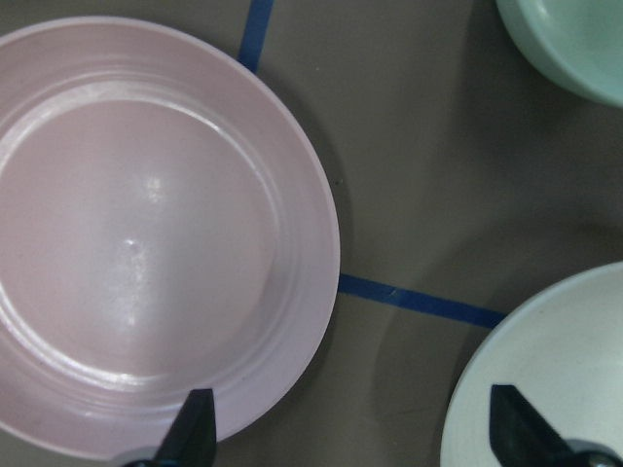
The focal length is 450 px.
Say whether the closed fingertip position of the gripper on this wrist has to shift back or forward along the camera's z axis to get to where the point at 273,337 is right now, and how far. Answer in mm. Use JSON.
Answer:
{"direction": "forward", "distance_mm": 66}

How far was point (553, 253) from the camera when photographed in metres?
0.233

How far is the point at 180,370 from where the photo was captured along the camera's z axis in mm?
235

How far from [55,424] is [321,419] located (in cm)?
13.6

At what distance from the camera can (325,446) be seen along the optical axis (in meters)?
0.249

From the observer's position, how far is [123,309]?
22.8 centimetres

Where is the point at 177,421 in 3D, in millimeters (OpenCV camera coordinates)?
(-38, 52, 124)

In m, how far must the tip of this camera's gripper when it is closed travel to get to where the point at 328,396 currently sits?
0.089

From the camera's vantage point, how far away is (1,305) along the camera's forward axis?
225mm

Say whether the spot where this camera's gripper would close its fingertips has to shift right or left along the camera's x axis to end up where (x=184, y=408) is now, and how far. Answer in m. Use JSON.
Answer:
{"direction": "left", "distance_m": 0.050}

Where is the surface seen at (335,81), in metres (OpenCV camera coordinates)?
(0.009, -0.072, 0.213)

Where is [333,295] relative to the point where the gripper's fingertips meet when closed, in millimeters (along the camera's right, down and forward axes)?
(-4, -29, 52)

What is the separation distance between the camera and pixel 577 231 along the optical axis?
0.760ft

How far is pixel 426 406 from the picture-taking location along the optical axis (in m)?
0.247

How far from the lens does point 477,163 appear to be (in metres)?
0.223

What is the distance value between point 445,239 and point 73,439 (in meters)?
0.211

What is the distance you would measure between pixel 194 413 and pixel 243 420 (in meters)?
0.101

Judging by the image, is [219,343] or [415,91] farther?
[219,343]

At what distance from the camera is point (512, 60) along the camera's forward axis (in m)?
0.214

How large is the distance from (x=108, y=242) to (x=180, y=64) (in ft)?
0.303

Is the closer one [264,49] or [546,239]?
[264,49]

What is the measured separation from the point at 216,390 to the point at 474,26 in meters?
0.218

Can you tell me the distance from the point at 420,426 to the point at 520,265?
0.104 metres

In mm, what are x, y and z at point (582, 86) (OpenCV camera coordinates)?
(104, -57, 174)
